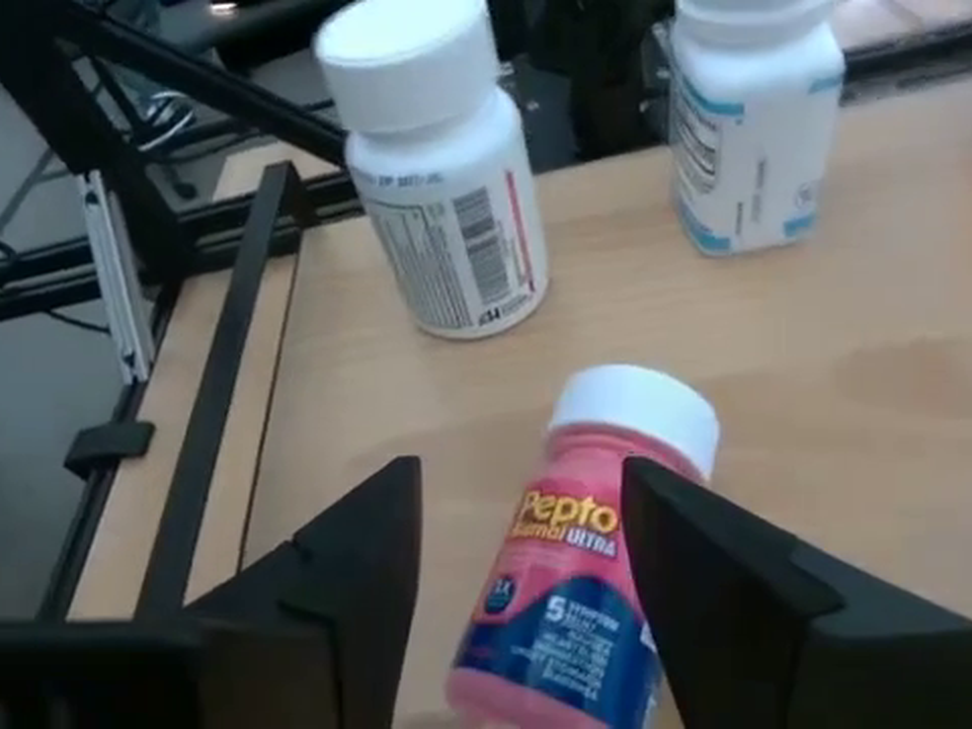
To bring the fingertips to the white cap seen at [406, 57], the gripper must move 26 millimetres to the left, 71 millimetres up and 82 millimetres forward.
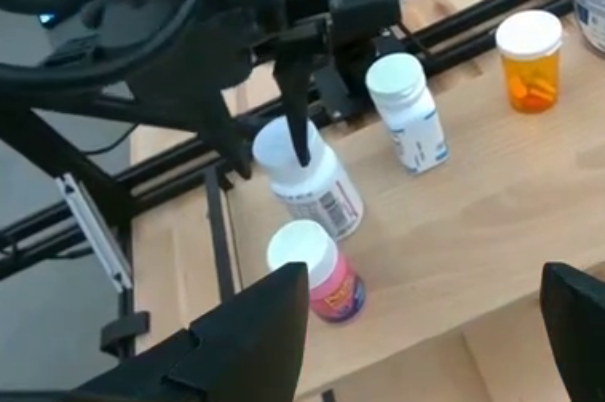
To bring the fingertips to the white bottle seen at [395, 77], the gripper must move 2 millimetres to the left, 7 millimetres up and 261 millimetres forward.
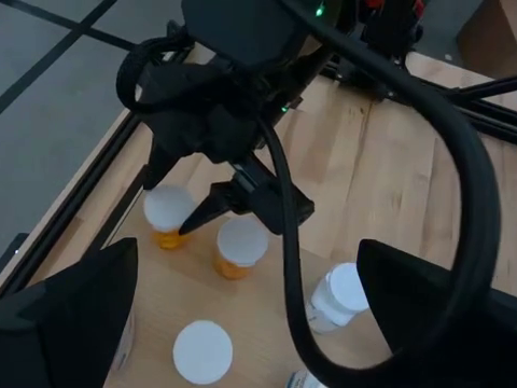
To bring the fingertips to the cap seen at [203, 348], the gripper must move 26 millimetres to the left, 140 millimetres down and 109 millimetres forward.
